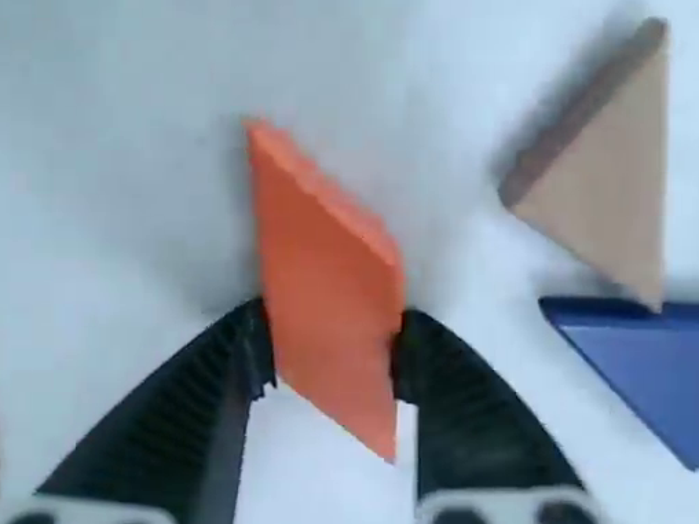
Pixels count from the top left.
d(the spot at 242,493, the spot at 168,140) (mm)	83
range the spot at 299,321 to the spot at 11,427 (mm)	75
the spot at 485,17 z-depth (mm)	94
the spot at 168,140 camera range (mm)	105
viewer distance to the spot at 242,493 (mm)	143
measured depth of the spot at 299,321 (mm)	115
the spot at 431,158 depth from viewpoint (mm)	104
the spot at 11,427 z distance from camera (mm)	139
